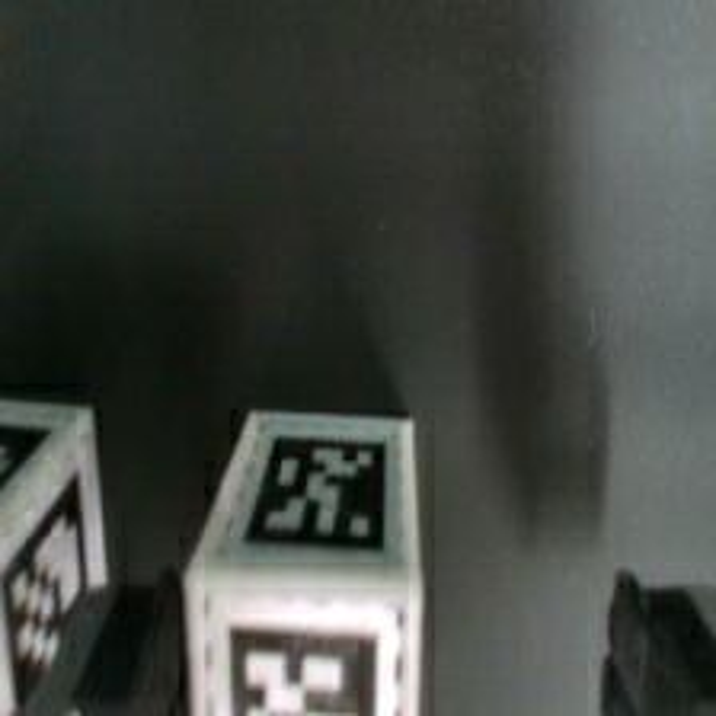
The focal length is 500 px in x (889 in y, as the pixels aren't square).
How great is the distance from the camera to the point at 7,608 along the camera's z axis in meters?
0.076

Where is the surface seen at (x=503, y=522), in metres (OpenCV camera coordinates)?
(0.027, 0.018, 0.097)

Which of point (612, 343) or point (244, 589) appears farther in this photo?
point (612, 343)

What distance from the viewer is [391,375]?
9.3 centimetres

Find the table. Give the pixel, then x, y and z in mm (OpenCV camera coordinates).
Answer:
(385, 193), at (4, -15, 87)

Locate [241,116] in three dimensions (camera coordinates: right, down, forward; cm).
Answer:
(-2.1, -2.2, 8.6)

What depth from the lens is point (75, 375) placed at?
95 millimetres

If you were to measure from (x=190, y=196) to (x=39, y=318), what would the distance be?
32 mm

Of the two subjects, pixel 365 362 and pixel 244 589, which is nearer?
pixel 244 589

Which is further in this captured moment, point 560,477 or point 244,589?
point 560,477

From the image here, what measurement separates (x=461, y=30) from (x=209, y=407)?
0.059 metres

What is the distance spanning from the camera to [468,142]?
0.085m

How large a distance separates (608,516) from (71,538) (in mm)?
99

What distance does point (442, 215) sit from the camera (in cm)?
8.7

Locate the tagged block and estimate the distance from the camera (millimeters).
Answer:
[311,544], 71 millimeters

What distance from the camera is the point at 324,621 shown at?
67mm

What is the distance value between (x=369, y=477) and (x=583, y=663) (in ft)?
0.174

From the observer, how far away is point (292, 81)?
0.084m

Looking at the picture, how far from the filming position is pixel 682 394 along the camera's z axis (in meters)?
0.091
